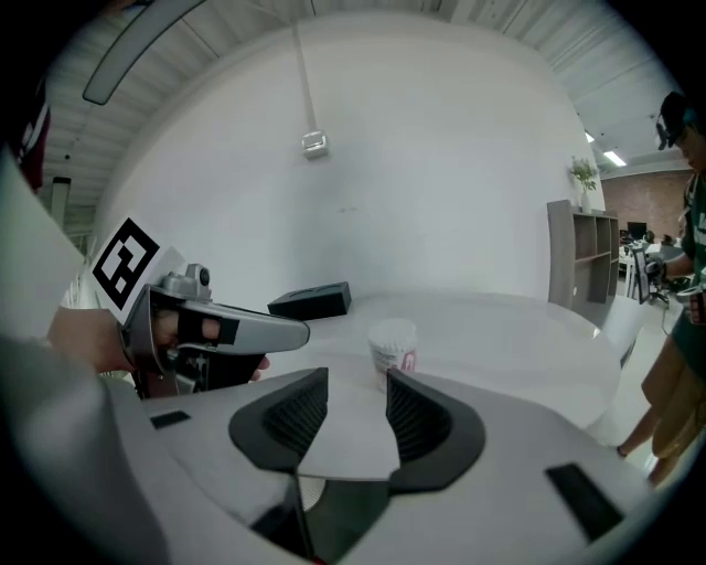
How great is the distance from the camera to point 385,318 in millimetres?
410

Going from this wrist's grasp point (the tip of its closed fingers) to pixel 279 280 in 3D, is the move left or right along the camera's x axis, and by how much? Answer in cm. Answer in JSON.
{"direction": "left", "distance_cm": 28.1}

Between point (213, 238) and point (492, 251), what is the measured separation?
1159mm

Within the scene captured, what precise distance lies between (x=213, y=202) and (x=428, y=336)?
92.8 cm

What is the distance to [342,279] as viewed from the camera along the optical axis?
59.0 centimetres

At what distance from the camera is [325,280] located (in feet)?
1.951

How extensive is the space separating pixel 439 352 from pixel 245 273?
0.708 meters

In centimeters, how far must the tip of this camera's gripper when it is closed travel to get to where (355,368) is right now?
16.5

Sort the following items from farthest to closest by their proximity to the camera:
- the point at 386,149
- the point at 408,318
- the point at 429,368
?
the point at 386,149, the point at 408,318, the point at 429,368

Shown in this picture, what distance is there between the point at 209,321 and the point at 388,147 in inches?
26.65

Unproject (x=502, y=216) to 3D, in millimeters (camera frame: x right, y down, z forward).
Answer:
(580, -261, 502)

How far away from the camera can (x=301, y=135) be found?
1.605ft

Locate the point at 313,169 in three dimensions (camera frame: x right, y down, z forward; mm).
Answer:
(-145, -404, 517)

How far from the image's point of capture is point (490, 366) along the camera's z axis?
0.177m

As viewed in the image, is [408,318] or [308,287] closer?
[408,318]

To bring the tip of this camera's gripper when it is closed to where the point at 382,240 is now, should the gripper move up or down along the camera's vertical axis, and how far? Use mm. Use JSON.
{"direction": "up", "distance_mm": 200}

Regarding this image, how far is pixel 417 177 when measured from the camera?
50.2 cm

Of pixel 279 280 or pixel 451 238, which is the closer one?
pixel 451 238

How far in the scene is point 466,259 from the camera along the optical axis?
0.547 m

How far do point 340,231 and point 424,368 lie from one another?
18.83 inches

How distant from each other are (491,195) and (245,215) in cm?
96.3

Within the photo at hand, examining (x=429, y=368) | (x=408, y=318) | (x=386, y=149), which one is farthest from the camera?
(x=386, y=149)

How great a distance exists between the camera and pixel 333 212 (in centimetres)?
54.5

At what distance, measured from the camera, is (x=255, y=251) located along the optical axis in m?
0.591

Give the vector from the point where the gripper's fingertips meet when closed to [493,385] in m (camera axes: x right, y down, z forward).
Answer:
(0.174, 0.071, 0.041)

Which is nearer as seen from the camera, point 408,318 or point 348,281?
point 408,318

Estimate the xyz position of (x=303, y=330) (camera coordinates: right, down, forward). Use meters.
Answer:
(-0.045, 0.042, 0.143)
